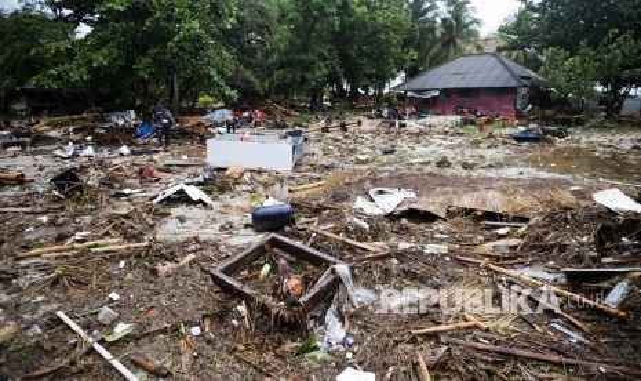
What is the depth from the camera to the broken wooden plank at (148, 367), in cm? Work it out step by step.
Edges: (129, 358), (171, 375)
True size across the line of sight: about 36.6 cm
Apparent size = sqrt((171 - 129)^2 + (375 - 358)^2) = 45 px
Focal length: about 390 px
Distance = focal length * true size / apparent size = 390 * 36.6 / 45 = 317.2 cm
